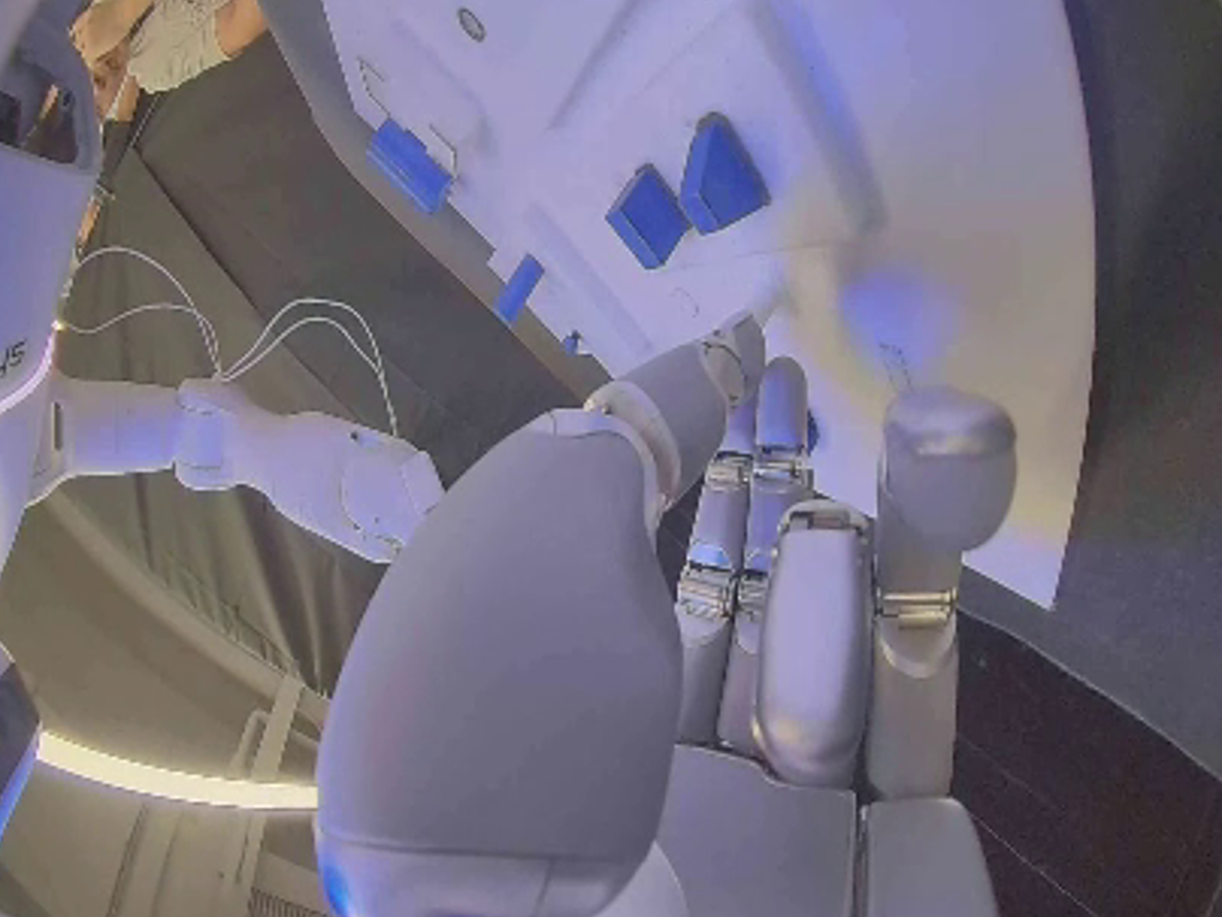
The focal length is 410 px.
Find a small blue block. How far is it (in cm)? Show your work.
Pixel: (721, 183)
Edges: (695, 138), (736, 220)
Size in the image = √((736 - 695)² + (220 - 138)²) = 92 px
Actual size ≈ 1.9 cm
Depth = focal length × actual size / size in the image = 410 × 1.9 / 92 = 8.5 cm
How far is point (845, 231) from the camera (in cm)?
8.3
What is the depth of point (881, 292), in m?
0.10
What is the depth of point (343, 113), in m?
0.28
